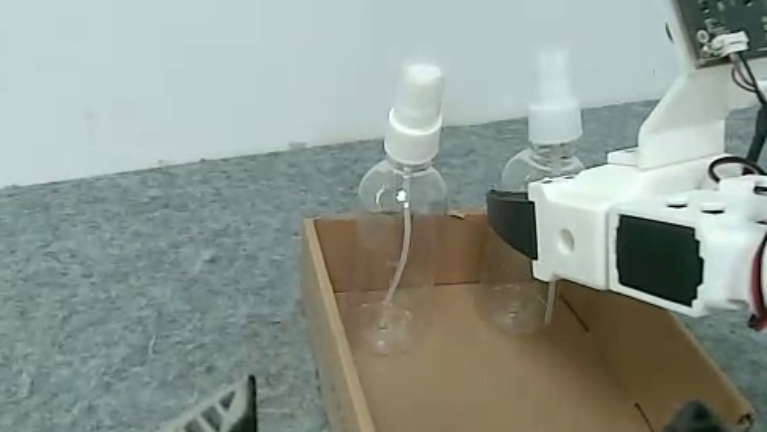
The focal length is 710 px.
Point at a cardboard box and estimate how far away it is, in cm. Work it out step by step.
Position in the image: (486, 418)
Edges: (320, 376), (697, 344)
Apparent size = sqrt((697 - 320)^2 + (376 - 344)^2) = 378 px
True size ≈ 17.7 cm
Depth = focal length * true size / apparent size = 710 * 17.7 / 378 = 33.2 cm
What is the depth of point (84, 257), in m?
0.45
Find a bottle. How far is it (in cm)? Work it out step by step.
Position in the image: (402, 193)
Edges: (358, 206), (447, 212)
Apparent size = sqrt((447 - 358)^2 + (212 - 206)^2) = 89 px
True size ≈ 4.5 cm
Depth = focal length * true size / apparent size = 710 * 4.5 / 89 = 35.9 cm
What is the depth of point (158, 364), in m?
0.38
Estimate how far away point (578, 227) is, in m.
0.30
